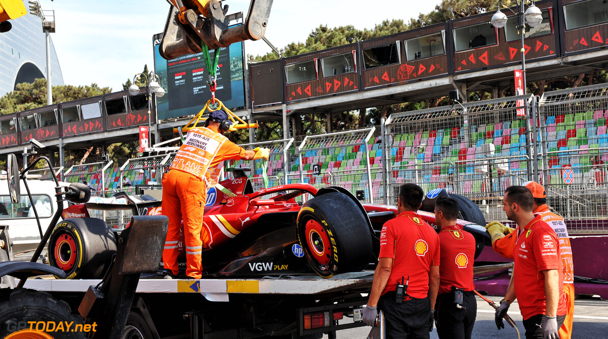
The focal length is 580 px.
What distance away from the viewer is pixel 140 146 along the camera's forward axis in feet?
116

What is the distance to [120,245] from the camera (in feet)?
10.5

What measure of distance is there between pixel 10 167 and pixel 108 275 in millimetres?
2548

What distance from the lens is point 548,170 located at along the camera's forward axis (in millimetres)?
9156

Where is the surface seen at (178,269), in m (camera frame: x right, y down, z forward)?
(-1.26, 1.00, 5.82)

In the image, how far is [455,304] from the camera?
15.1ft

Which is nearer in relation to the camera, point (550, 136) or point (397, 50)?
point (550, 136)

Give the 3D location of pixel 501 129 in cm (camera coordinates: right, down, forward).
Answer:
(320, -65, 934)

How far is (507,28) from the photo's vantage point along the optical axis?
26.2 metres

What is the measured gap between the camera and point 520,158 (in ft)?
30.5

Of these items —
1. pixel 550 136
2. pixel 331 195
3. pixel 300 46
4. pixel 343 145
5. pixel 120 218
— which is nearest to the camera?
pixel 331 195

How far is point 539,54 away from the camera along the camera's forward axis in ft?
84.0

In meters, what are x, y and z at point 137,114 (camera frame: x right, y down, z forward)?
(-11.31, -3.76, 39.28)

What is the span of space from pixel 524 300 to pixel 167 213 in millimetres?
3362

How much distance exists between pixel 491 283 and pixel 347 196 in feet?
20.3

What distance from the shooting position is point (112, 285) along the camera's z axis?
3.23 metres

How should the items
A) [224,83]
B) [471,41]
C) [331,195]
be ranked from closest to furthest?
[331,195] < [471,41] < [224,83]

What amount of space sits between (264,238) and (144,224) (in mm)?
2455

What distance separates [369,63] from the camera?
101 ft

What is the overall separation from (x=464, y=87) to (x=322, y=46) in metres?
17.4

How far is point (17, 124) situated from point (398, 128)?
43985 millimetres

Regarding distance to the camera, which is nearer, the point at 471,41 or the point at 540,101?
the point at 540,101

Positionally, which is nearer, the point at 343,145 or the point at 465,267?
the point at 465,267
